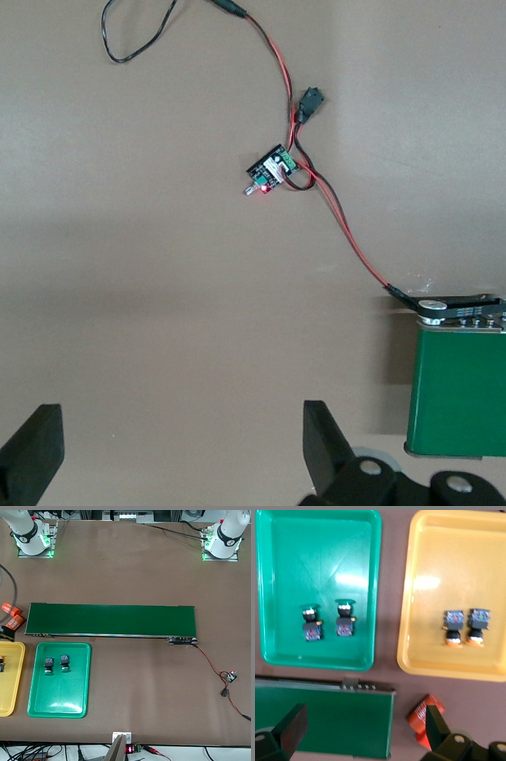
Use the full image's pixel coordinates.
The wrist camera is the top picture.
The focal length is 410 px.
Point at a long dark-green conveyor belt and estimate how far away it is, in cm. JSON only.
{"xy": [483, 391], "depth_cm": 44.7}
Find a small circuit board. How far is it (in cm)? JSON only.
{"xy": [274, 169], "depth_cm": 46.4}
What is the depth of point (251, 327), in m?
0.516
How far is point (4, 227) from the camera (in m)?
0.505
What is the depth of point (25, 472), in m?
0.120
